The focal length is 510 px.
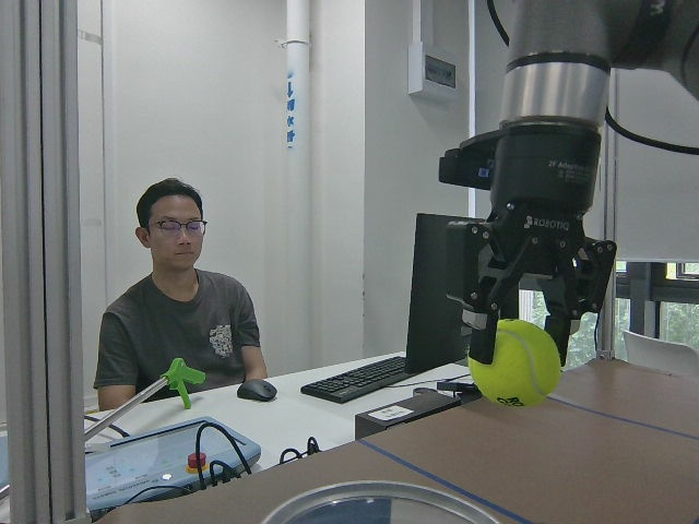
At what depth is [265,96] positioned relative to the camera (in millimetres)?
2711

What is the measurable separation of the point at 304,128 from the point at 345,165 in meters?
0.300

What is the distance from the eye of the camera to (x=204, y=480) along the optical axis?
30.47 inches

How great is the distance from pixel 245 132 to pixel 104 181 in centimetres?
74.2

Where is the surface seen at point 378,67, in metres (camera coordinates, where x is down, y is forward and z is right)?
(-0.945, 2.428, 0.138)

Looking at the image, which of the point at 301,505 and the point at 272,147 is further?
the point at 272,147

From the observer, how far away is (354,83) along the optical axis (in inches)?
94.92

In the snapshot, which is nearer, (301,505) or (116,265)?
(301,505)

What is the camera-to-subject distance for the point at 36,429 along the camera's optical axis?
464mm

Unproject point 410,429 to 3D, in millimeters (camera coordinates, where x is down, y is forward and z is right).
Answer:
(258, 790, 94)

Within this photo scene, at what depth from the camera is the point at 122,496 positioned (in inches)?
28.43

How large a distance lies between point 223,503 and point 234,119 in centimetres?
231.9

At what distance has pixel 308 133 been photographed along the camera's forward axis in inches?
100.48

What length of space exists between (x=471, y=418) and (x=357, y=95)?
6.189 feet

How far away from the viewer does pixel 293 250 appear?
2.554 m

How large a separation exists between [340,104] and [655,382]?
6.185 ft

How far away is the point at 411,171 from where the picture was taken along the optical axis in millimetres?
2598

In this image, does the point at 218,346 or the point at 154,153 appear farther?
the point at 154,153

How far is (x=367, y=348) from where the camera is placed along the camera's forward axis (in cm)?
241.2

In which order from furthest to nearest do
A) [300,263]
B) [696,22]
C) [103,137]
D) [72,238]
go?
[300,263] > [103,137] > [72,238] > [696,22]

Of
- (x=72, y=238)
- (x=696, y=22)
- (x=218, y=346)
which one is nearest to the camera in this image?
(x=696, y=22)

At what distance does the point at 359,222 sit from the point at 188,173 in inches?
34.47

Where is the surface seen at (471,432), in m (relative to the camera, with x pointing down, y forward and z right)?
(0.260, 0.780, 0.187)
